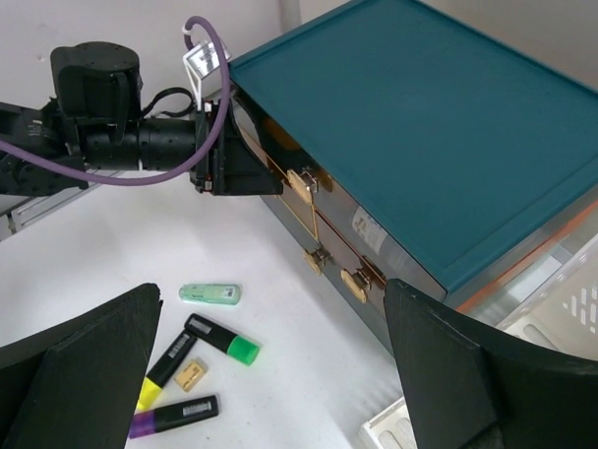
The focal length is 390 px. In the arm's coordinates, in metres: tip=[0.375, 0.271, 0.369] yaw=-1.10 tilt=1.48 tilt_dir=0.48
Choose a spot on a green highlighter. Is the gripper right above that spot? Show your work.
Green highlighter: pixel (225, 294)
Going straight down, the gripper lands at: (313, 432)
Gap right in the image ≈ -0.108 m
Gap up in the image ≈ 0.167 m
Image right, in the arm's axes = (cos(yaw), sin(yaw)) = (cos(-1.10), sin(-1.10)) = (0.454, -0.891)
Image up, in the arm's axes = (-sin(yaw), cos(yaw)) = (0.891, 0.454)
Move = gap right × image right + gap up × image up = -0.108 × (0.454, -0.891) + 0.167 × (0.891, 0.454) = (0.100, 0.172) m
Goal = tip + move = (0.375, 0.271) + (0.100, 0.172) = (0.475, 0.443) m
Distance to move = √(0.100² + 0.172²) = 0.199 m
Lined up (within 0.02 m)? 0.199 ≥ 0.02, so no
